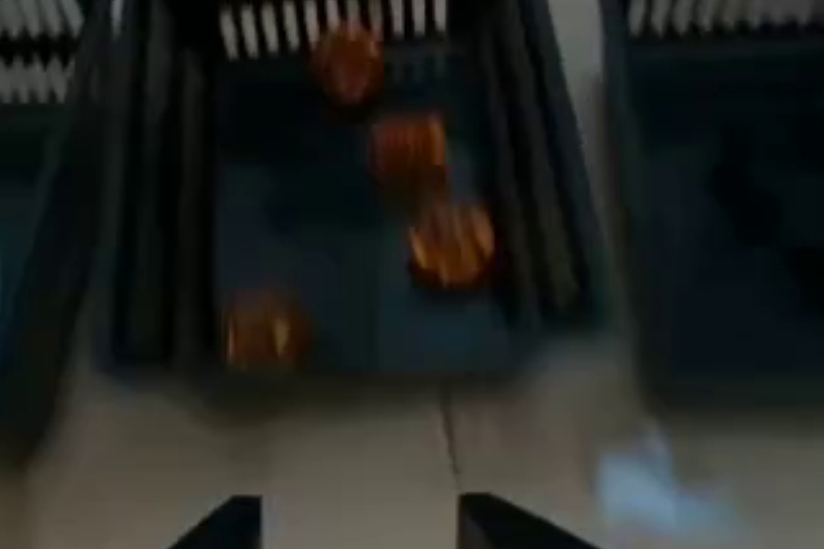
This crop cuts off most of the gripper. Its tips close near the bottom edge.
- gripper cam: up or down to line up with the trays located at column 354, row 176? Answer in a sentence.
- Nudge it up.
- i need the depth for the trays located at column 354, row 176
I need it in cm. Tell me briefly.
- About 25.6 centimetres.
